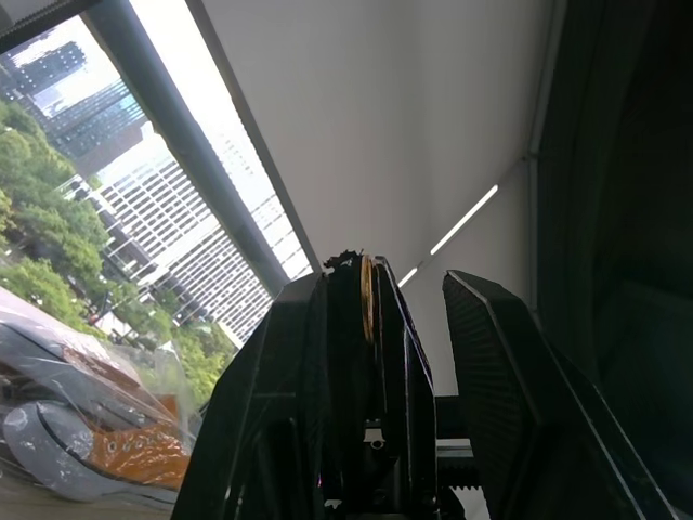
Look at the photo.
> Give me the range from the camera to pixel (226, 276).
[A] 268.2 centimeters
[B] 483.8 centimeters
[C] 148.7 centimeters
[C]
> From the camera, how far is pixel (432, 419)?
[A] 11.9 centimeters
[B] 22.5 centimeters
[A]
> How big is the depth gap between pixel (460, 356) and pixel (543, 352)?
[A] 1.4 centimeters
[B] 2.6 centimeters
[B]
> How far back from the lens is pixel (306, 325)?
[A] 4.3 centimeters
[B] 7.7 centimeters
[B]
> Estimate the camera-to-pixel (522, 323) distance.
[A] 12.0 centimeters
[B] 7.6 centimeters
[B]
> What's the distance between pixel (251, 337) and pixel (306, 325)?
1.0 centimeters
